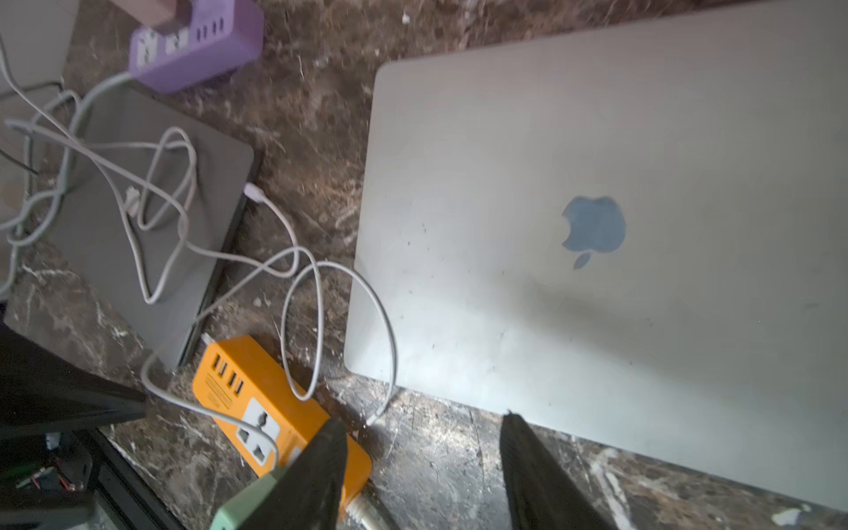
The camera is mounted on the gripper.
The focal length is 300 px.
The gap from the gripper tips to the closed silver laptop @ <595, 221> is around 135 mm.
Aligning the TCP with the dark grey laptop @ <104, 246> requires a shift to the left.
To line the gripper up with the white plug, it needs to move 151 mm to the left.
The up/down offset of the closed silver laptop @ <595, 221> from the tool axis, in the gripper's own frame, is 35 mm up.
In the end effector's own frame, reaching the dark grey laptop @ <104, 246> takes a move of 368 mm to the left, 48 mm down and 246 mm forward.
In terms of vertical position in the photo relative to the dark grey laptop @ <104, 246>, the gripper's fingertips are further down.
